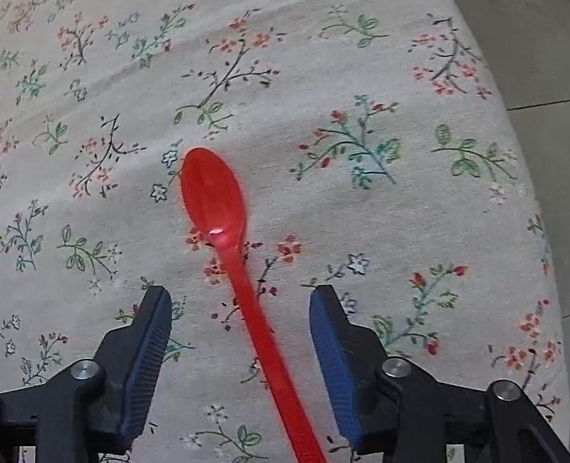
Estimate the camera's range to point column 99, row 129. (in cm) 20.8 cm
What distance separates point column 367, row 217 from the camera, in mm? 165 mm
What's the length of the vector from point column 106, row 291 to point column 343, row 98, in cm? 15.6 cm
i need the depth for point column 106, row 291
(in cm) 18.5 cm
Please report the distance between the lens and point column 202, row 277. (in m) 0.175 m
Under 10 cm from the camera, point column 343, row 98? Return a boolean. False
